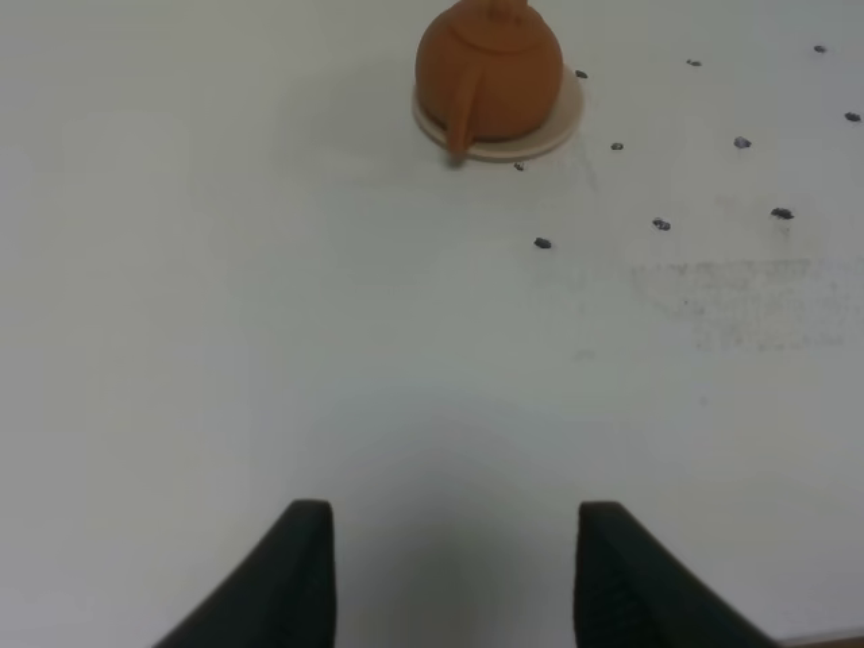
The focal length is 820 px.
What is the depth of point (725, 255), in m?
0.420
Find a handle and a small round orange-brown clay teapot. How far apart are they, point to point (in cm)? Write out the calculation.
Handle: at (461, 135), depth ~ 44.7 cm
Small round orange-brown clay teapot: at (490, 66), depth ~ 43.6 cm
Gap in the image plane ~ 3.7 cm
Depth gap = 44.7 - 43.6 = 1.1 cm
Straight-line distance = sqrt(gap in the image plane**2 + depth gap**2) = sqrt(3.7**2 + 1.1**2) = 3.9 cm
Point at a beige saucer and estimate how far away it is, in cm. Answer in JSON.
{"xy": [562, 122], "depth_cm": 48.8}
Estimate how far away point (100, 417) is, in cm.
35.6
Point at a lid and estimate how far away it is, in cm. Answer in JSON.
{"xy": [496, 26], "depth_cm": 43.8}
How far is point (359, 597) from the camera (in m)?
0.307
